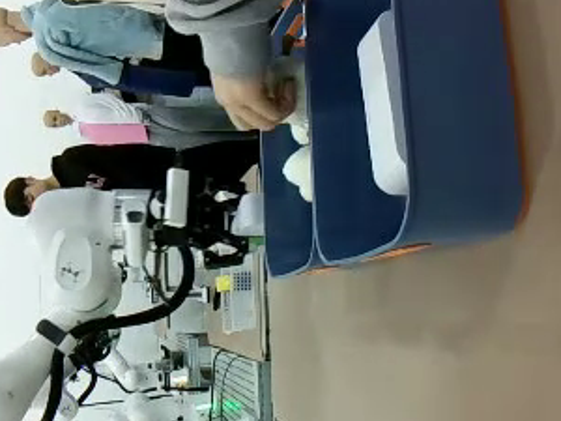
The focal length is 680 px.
**Measure the straight-line distance from the point at (490, 167) to the point at (343, 322). (in centimetres) Just the number.**
41.9

**Which is farther out, the point at (247, 386) or the point at (419, 337)?**
point at (247, 386)

**In this image, is the point at (227, 339) over 180 cm away from the camera? Yes or no?**
Yes.

